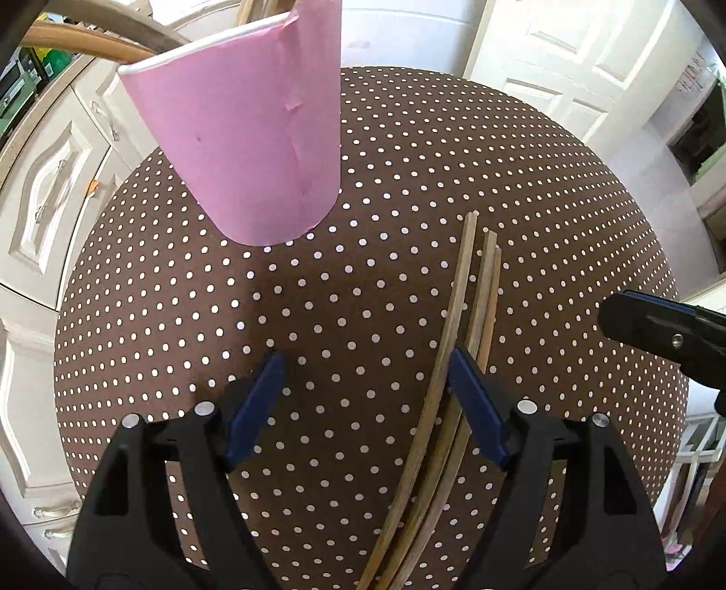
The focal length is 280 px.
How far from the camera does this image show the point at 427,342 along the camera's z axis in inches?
4.90

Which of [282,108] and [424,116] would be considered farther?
[424,116]

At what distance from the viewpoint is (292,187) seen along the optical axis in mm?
106

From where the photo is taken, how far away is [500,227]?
0.15m

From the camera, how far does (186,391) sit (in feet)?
0.35

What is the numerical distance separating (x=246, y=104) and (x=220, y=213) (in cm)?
6.2

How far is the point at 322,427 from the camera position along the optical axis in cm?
10.9

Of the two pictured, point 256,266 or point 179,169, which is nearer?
point 179,169

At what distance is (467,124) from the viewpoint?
0.18 meters

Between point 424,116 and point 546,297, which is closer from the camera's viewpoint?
point 546,297

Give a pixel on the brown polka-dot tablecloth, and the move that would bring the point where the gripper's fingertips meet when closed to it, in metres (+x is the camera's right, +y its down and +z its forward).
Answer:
(363, 291), offset (0.000, -0.030, 0.000)

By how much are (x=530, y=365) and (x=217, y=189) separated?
16.6 centimetres

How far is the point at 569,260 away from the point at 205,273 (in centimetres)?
21.5

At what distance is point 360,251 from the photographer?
13.7cm

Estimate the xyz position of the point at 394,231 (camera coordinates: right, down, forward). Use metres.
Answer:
(0.015, -0.025, 0.142)

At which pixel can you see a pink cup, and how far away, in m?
(245, 136), 0.072 m

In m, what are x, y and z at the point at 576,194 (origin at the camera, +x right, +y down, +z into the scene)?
(0.166, -0.068, 0.166)

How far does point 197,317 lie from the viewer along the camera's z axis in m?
0.12

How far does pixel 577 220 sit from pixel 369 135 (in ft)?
0.53
